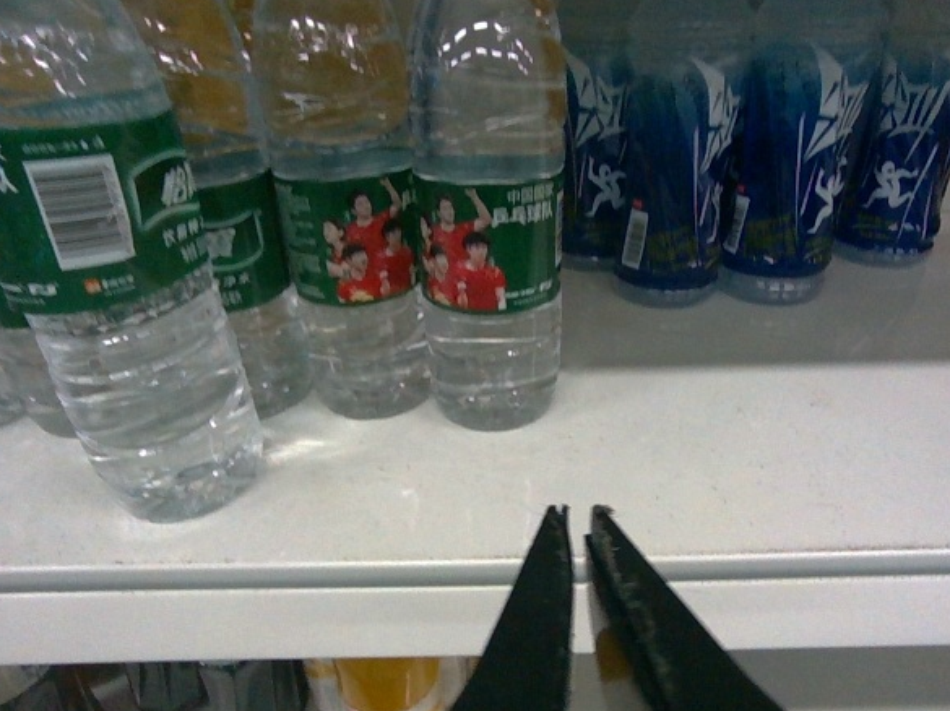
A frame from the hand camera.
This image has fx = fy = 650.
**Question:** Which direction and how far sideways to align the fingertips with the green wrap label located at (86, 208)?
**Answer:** About 13.1 centimeters to the left, I think.

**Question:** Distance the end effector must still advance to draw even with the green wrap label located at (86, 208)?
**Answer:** About 10.7 centimeters.

